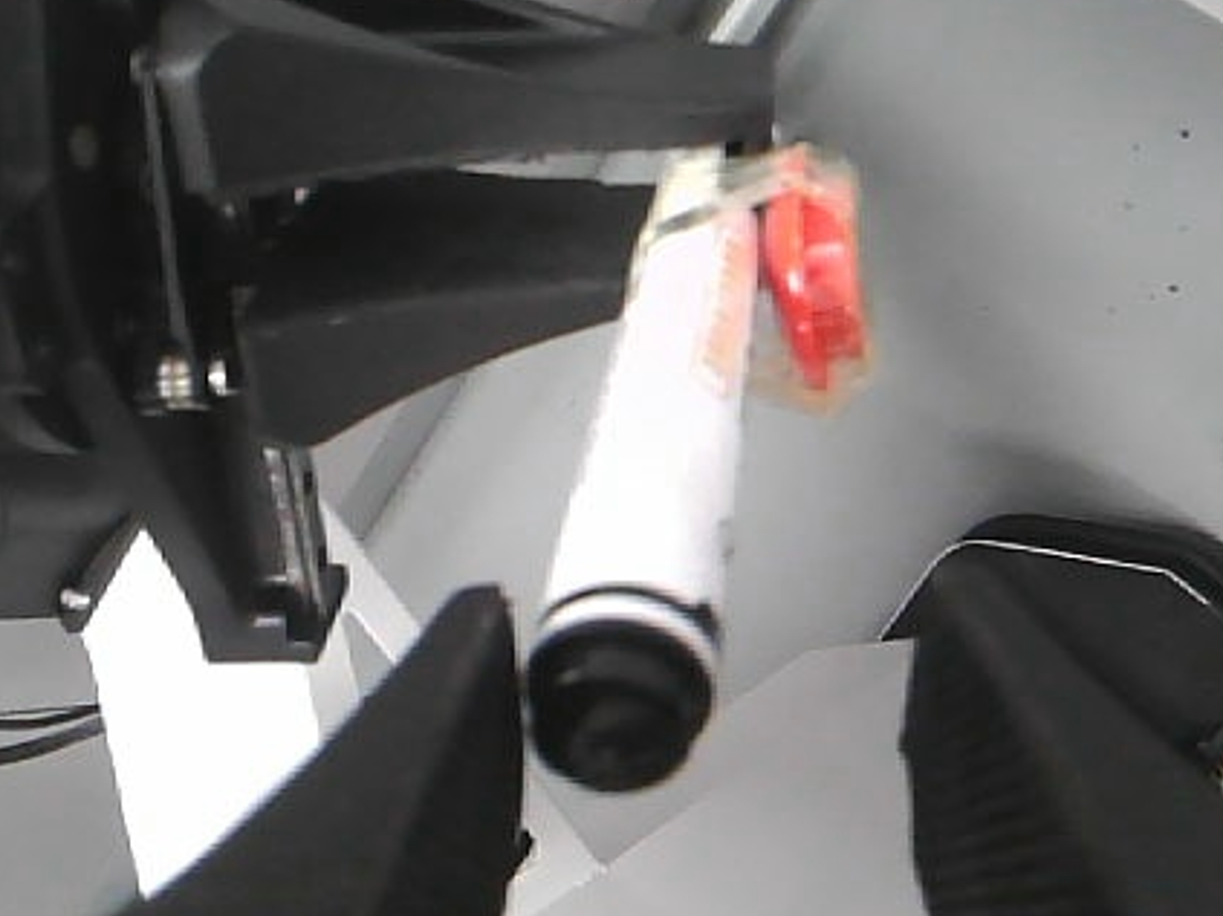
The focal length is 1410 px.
What's the distance to the black cap from the camera position?
0.108 m
Hey, how wide's the black cap?
0.014 m
